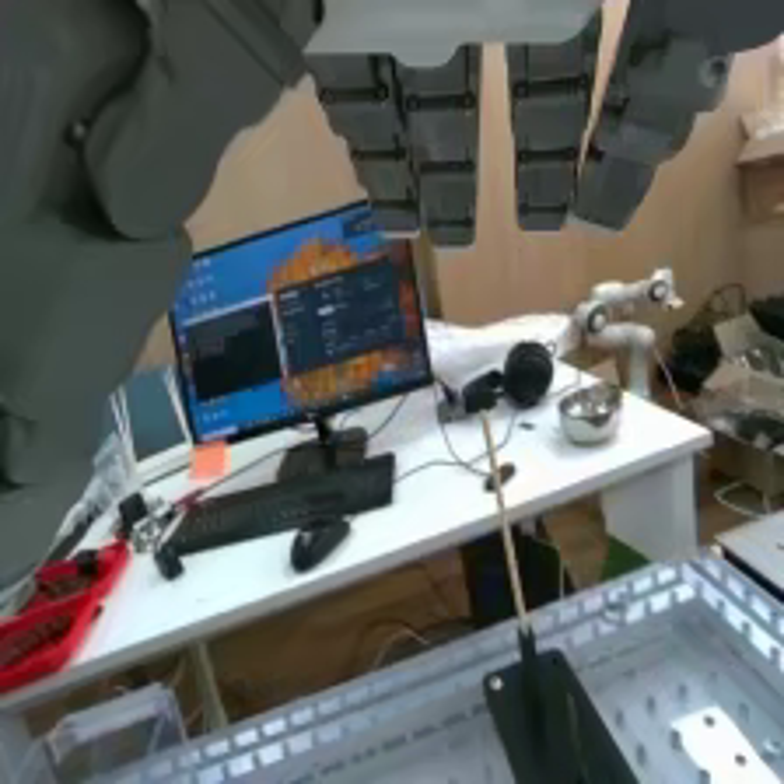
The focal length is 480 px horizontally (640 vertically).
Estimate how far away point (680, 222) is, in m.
2.839
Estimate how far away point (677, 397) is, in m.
2.736
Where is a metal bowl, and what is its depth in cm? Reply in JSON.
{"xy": [593, 414], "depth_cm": 82.1}
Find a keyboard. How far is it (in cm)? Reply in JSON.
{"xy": [288, 505], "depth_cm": 89.9}
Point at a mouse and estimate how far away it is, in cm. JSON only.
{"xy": [313, 544], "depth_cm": 73.6}
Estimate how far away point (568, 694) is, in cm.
35.4
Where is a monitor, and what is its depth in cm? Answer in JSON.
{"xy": [313, 320], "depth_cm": 103.9}
